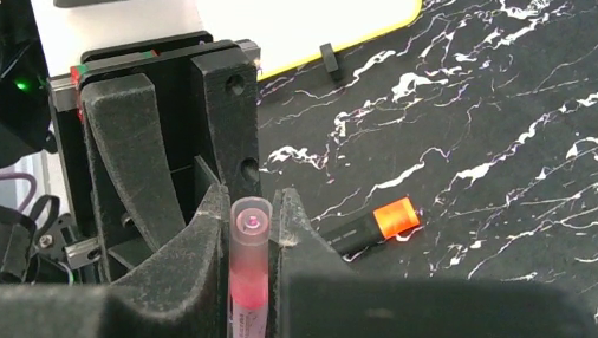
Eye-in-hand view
How far apart are the point at 323,37 and the point at 154,67 in real space, point to point? Give it in centimeters. Answer: Straight-line distance, the point at 323,37 to the point at 154,67: 40.8 centimetres.
Is the point at 128,183 less than 40 centimetres from the camera? True or false? Answer: True
Which lies at a shorter distance from the camera: the point at 286,259 or the point at 154,67? Answer: Of the point at 286,259 and the point at 154,67, the shallower in depth is the point at 286,259.
Estimate the distance between the camera and the point at 474,41. Give it in centimeters. Answer: Along the camera's viewing axis, the point at 474,41 is 53.5 centimetres out.
Depth reading at the point at 111,142? Give it in centimeters. Answer: From where the picture was taken, the point at 111,142 is about 16.2 centimetres away.
The point at 323,37 vs the point at 531,218: is the first one nearer the camera? True or false? Answer: False
